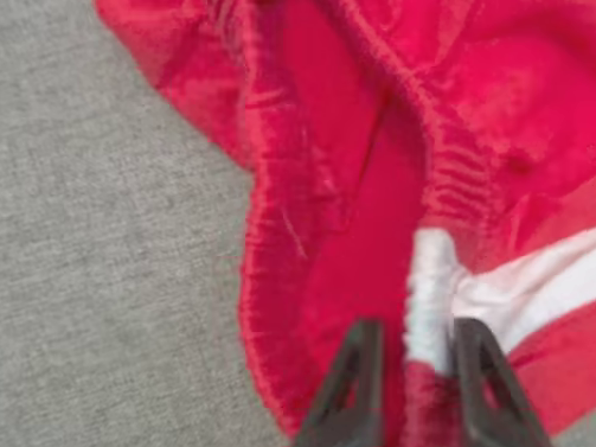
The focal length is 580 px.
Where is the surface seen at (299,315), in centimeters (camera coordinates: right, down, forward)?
(0.0, 2.1, 13.1)

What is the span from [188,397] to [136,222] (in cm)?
4.2

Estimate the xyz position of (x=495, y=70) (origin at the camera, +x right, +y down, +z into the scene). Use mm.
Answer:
(43, -34, 127)

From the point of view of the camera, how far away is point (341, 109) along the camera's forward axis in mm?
136

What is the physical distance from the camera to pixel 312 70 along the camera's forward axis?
13.8 cm

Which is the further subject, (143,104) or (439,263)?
(143,104)

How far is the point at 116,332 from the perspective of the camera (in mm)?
142

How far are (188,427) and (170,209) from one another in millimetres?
50

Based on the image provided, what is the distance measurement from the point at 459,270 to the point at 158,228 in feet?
0.23

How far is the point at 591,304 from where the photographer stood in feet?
0.36

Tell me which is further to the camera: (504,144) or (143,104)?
(143,104)

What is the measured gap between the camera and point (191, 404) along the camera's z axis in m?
0.14

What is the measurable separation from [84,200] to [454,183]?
85 millimetres

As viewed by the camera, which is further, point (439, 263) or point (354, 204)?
point (354, 204)

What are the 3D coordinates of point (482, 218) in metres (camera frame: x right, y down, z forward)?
(0.037, -0.001, 0.115)

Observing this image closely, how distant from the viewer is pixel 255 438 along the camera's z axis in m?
0.14

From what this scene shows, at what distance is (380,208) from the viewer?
0.432 feet

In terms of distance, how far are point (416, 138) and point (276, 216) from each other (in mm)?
35

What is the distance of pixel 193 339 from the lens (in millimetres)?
139

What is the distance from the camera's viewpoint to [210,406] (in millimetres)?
137

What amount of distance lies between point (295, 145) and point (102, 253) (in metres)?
0.05
